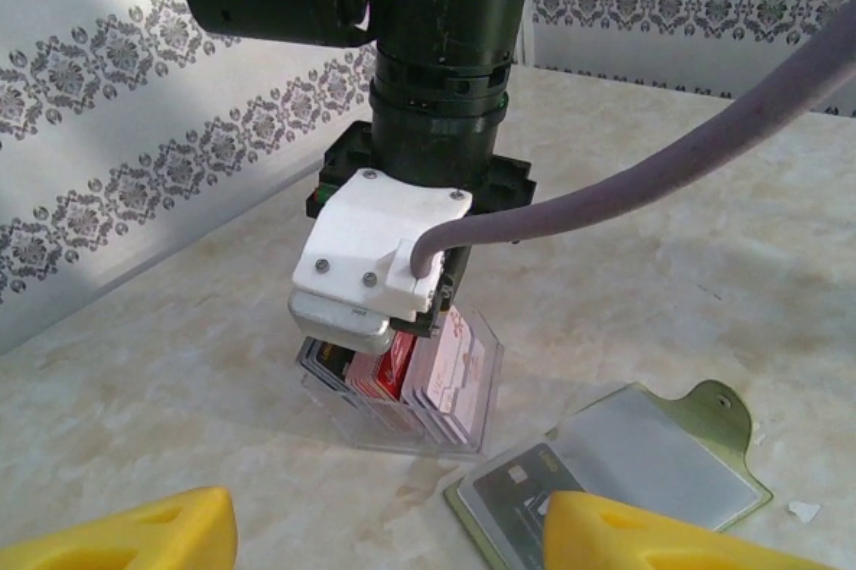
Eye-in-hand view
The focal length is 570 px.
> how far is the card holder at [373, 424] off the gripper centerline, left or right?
Just about 10 millimeters to the left.
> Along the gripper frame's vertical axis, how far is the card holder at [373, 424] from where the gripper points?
Move 167 millimeters down.
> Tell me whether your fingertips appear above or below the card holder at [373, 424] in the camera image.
The fingertips appear below the card holder at [373, 424] in the camera image.
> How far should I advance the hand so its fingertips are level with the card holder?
243 millimeters from the fingertips.
